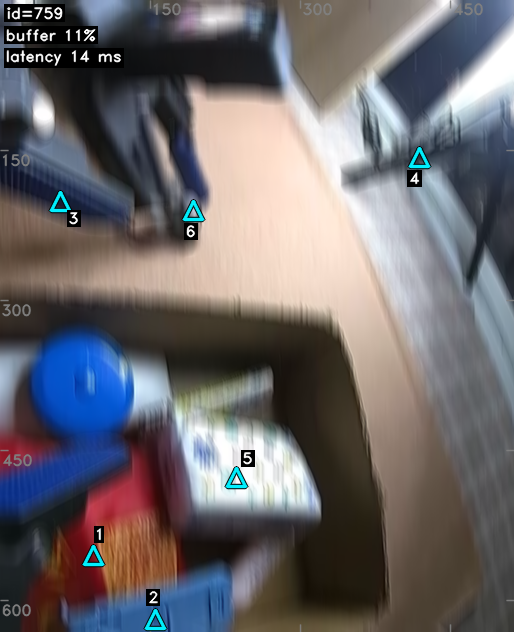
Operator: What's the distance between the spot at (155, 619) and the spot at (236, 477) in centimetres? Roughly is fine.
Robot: Estimated: 7 centimetres.
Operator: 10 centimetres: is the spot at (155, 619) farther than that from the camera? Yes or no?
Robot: Yes.
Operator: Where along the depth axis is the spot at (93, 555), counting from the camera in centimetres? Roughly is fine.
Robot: 14 centimetres.
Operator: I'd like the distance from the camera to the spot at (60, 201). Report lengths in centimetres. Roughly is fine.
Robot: The camera is 9 centimetres from the spot at (60, 201).
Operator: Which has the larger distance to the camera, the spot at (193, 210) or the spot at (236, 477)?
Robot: Farther: the spot at (193, 210)
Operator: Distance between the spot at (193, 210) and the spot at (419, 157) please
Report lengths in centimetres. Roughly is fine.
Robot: About 26 centimetres, straight-line.
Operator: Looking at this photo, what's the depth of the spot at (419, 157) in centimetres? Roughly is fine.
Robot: Maybe 38 centimetres.
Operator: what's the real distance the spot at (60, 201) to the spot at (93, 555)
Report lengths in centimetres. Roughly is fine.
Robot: 13 centimetres or so.
